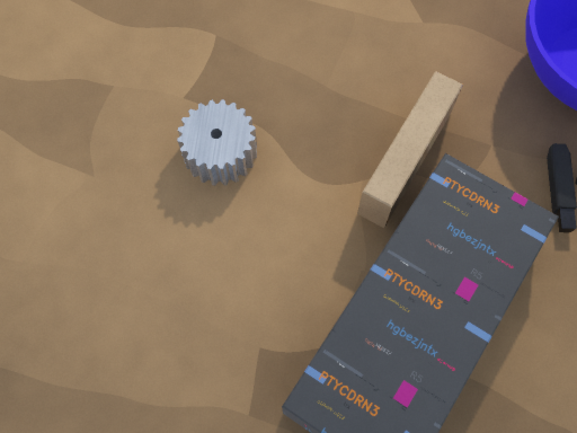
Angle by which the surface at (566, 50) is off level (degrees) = 4°
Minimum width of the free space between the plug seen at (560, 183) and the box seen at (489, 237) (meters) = 0.013 meters
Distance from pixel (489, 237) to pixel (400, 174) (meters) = 0.056 meters
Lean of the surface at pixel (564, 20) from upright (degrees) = 47°
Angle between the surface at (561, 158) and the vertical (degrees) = 89°
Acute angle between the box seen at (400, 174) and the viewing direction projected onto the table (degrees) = 32°
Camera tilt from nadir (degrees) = 21°
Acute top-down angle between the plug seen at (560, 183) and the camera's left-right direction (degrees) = 87°
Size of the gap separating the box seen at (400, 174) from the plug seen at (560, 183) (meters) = 0.060 meters
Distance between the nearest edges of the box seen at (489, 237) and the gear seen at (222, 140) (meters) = 0.092 meters
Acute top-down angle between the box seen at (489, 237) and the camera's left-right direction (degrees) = 56°
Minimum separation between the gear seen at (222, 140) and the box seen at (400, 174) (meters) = 0.067 meters
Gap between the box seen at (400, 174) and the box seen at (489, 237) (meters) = 0.008 meters
